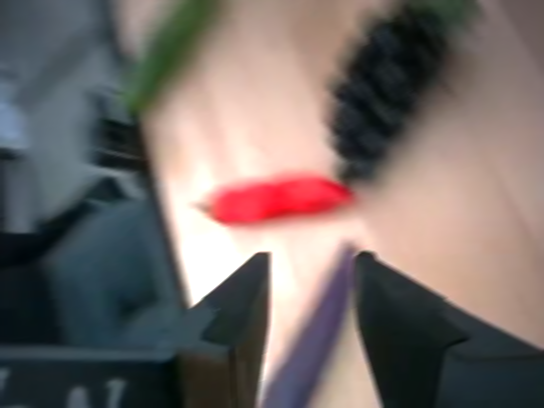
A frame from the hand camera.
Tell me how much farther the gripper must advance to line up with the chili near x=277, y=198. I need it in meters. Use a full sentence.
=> The along-axis distance from the fingertips to the chili near x=277, y=198 works out to 0.174 meters.
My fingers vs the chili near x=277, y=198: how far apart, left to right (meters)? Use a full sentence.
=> Centering the tool tip on the chili near x=277, y=198 calls for a sideways translation of 0.015 meters left.
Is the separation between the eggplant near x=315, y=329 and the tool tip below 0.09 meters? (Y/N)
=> N.
